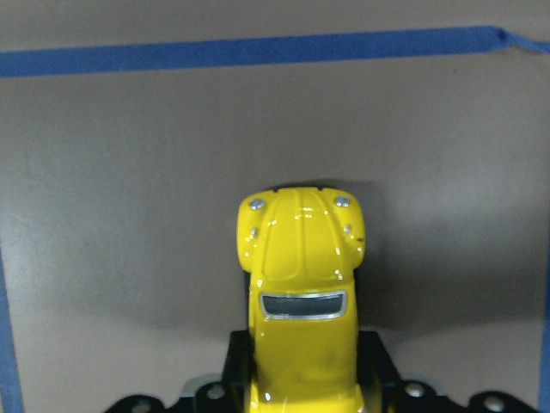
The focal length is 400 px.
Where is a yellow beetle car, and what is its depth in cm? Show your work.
Location: (301, 285)
Edge pixels: (248, 299), (356, 299)
Size in pixels = 356 - 248 = 108 px
Actual size ~ 3.8 cm
Distance from the camera = focal length * actual size / size in pixels = 400 * 3.8 / 108 = 14.1 cm
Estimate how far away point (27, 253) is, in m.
0.173
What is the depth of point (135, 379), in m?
0.181
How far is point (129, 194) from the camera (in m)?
0.169
